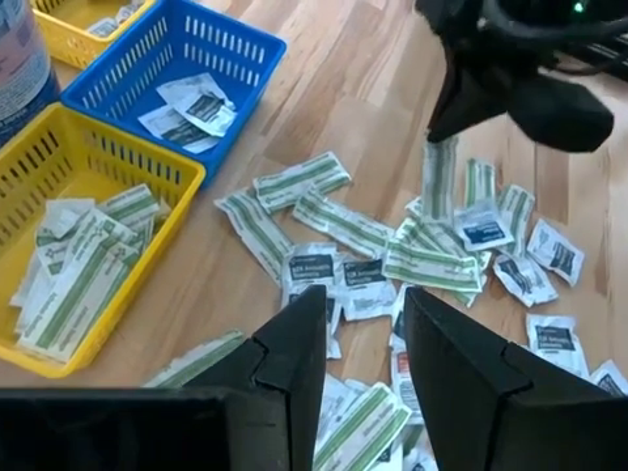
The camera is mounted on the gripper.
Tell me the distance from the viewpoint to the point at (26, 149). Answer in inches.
10.9 in
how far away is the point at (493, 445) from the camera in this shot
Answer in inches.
2.4 in
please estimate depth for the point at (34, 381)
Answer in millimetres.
258 mm
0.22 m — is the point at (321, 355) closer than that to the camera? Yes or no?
Yes
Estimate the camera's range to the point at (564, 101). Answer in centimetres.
24.0 cm
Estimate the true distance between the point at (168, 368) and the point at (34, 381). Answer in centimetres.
7.6 cm
